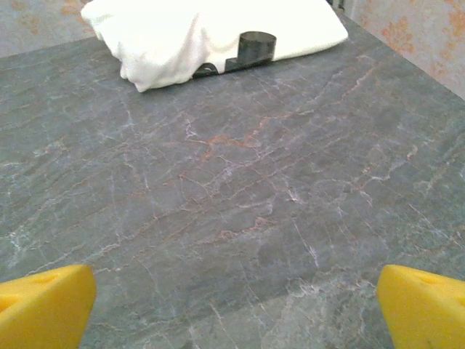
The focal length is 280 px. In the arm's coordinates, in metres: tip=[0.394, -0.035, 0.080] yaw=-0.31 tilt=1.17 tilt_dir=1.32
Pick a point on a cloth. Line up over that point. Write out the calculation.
Cloth: at (175, 41)
Going straight down, the gripper lands at: (252, 325)
Offset right in the picture ≈ -0.058 m
Offset up in the picture ≈ 0.220 m
Picture right, in the arm's axes = (cos(yaw), sin(yaw)) = (cos(-0.31), sin(-0.31)) = (0.952, -0.305)
Picture up, in the arm's axes = (-sin(yaw), cos(yaw)) = (0.305, 0.952)
Move = offset right × picture right + offset up × picture up = -0.058 × (0.952, -0.305) + 0.220 × (0.305, 0.952) = (0.012, 0.227) m
Target = tip + move = (0.394, -0.035) + (0.012, 0.227) = (0.406, 0.192) m
Distance to move = √(0.012² + 0.227²) = 0.227 m
Lined up to begin with (within 0.02 m)? 0.227 ≥ 0.02, so no
